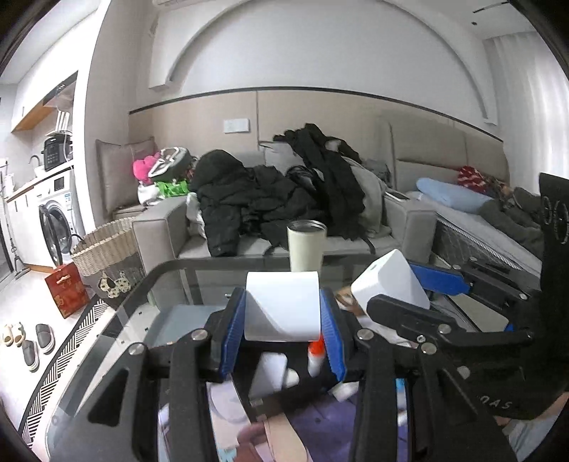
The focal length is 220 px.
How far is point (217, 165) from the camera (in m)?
1.070
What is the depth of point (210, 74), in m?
1.190
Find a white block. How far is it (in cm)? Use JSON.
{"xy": [283, 306], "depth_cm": 11.5}
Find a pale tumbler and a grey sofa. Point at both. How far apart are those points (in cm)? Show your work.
Pale tumbler: at (307, 245), depth: about 45.4 cm
Grey sofa: at (356, 245), depth: about 89.4 cm
Gap in the image plane: about 26.1 cm
Depth gap = 89.4 - 45.4 = 44.0 cm
Distance = sqrt(gap in the image plane^2 + depth gap^2) = sqrt(26.1^2 + 44.0^2) = 51.2 cm
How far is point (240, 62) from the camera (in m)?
1.177
